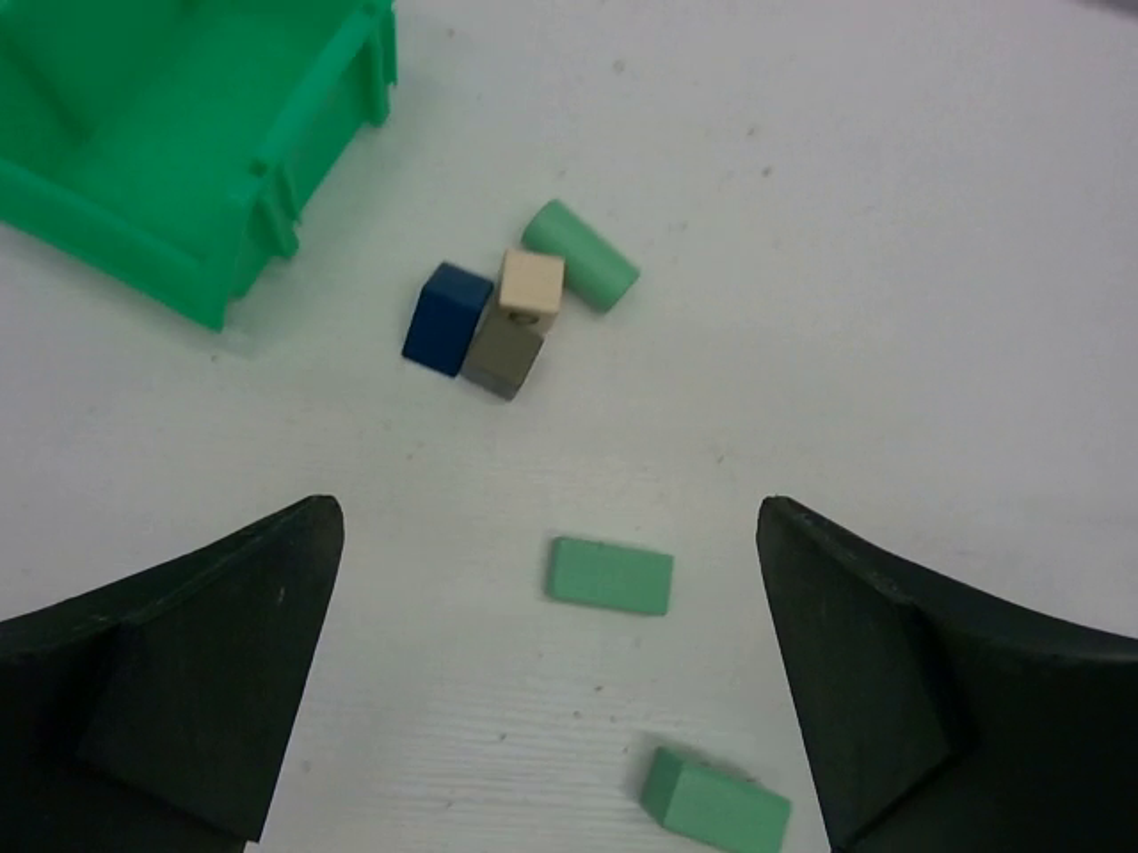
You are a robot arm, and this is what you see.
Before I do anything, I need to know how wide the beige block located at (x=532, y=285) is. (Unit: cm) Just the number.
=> 3.0
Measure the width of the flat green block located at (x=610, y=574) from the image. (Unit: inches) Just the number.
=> 1.2
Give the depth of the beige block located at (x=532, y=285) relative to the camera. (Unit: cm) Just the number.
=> 33.3
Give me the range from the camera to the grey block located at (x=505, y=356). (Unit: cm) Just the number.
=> 32.4
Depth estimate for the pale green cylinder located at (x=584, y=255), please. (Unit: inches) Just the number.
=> 13.6
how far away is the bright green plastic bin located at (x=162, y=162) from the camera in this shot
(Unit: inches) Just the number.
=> 13.0
